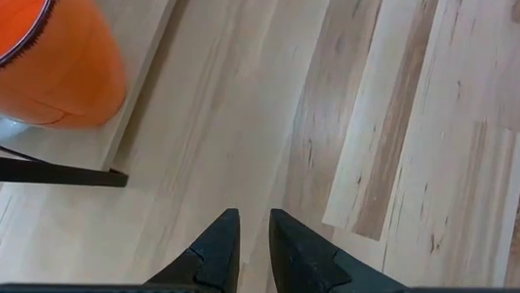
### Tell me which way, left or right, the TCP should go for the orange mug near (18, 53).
Left.

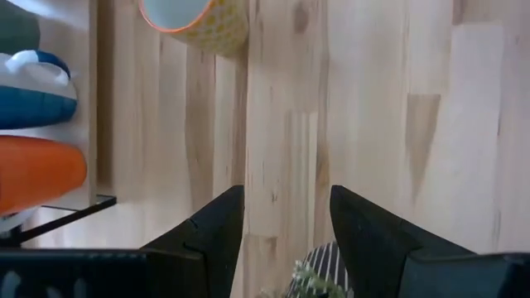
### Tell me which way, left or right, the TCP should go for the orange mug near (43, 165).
Left.

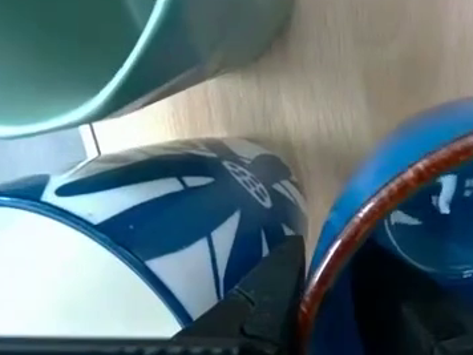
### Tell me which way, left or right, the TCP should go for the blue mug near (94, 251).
Left.

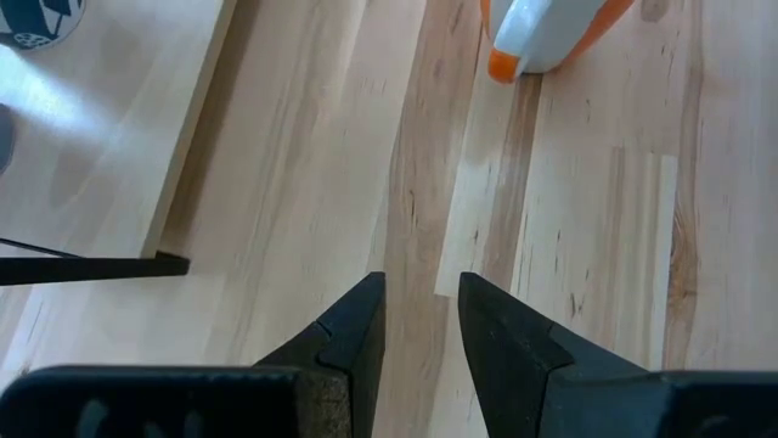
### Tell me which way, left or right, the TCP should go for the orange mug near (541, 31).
Right.

